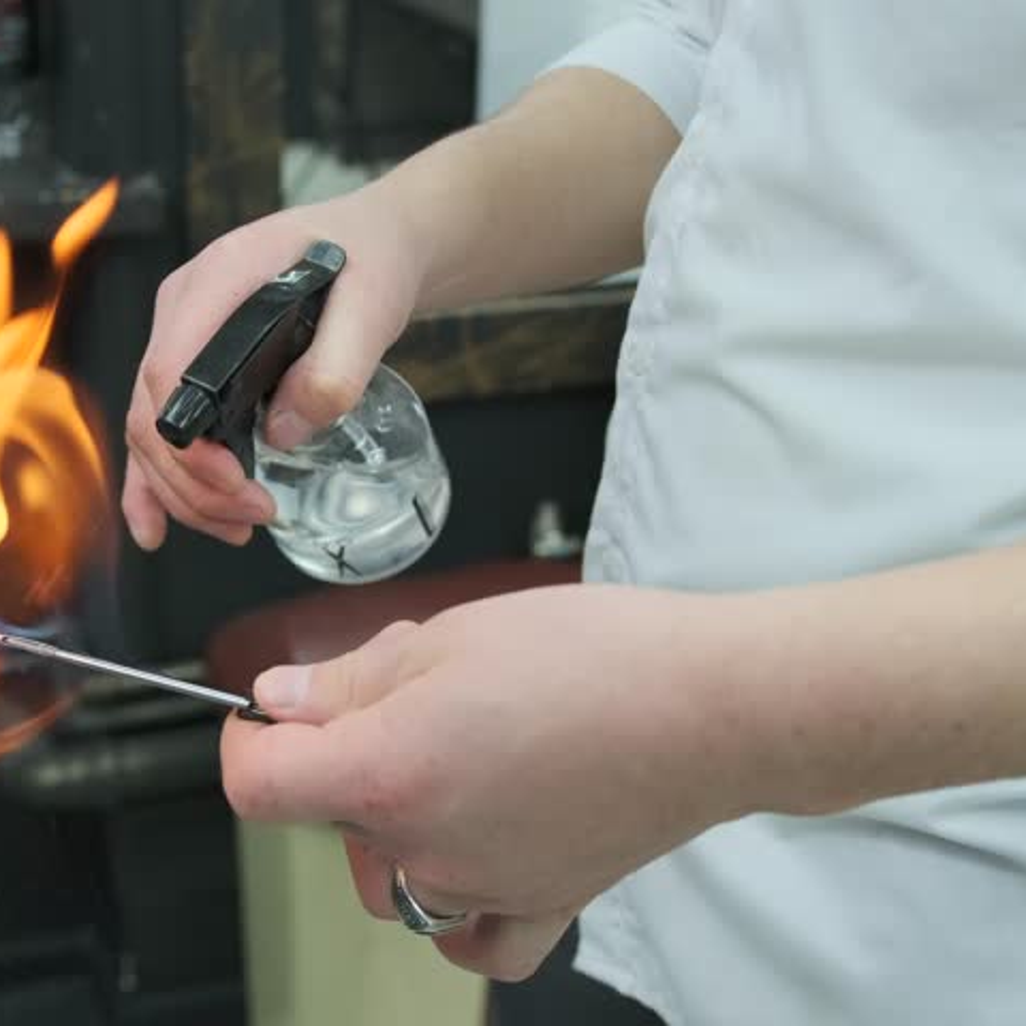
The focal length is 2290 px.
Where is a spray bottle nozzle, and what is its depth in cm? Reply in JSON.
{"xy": [251, 358], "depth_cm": 62.7}
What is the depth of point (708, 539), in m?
0.680
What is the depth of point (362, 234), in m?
0.684
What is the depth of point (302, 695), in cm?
60.4
